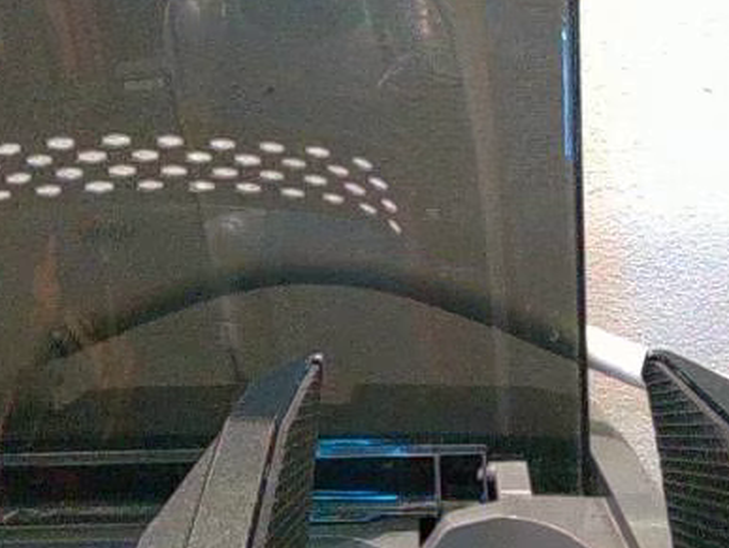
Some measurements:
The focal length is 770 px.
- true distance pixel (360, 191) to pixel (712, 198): 28.3 cm
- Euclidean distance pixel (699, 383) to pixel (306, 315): 26.9 cm
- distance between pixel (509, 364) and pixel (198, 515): 27.9 cm
